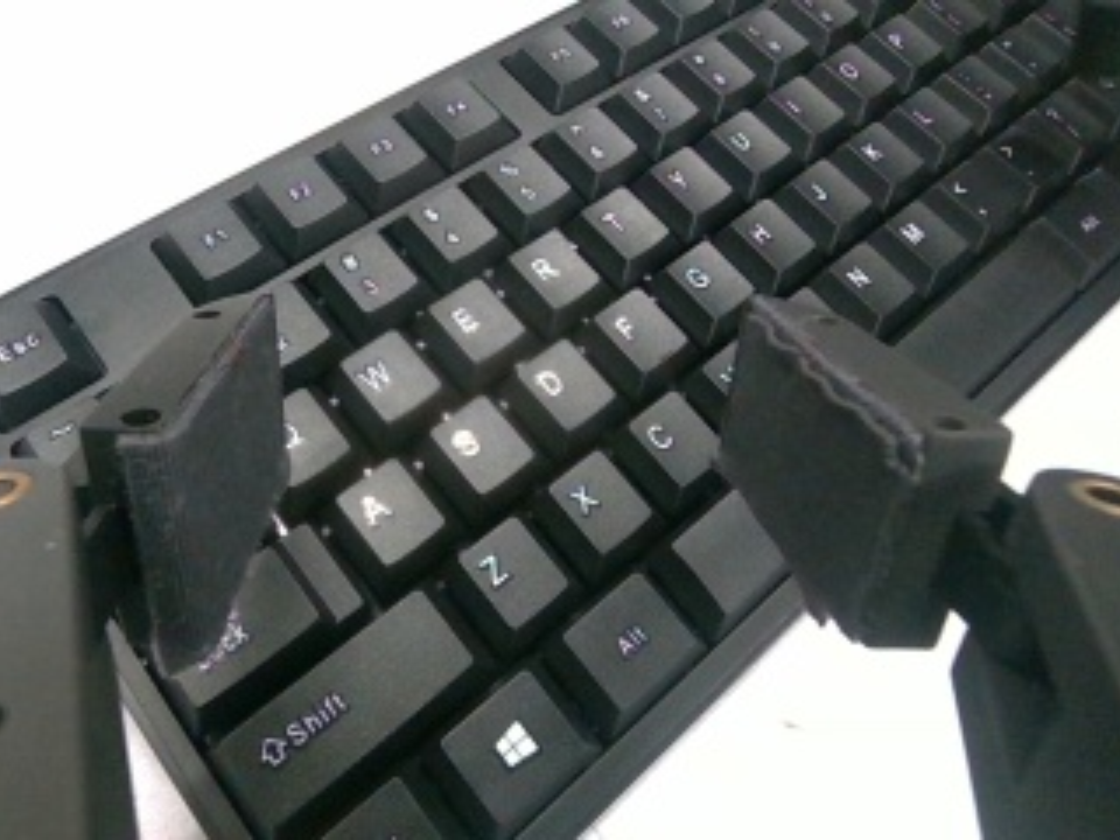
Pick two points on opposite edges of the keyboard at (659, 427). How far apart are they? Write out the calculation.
Physical span ≈ 13.1 cm
Edge pixels: (469, 59), (769, 640)
Span in the image = √((769 − 469)² + (640 − 59)²) = 654 px
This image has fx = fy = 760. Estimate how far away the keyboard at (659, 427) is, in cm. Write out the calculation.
Depth = focal length × physical span ÷ span in the image = 760 × 13.1 ÷ 654 = 15.2 cm
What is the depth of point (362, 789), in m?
0.108
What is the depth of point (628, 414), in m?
0.136
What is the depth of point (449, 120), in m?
0.154
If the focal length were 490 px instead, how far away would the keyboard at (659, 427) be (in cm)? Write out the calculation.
Depth = focal length × physical span ÷ span in the image = 490 × 13.1 ÷ 654 = 9.8 cm
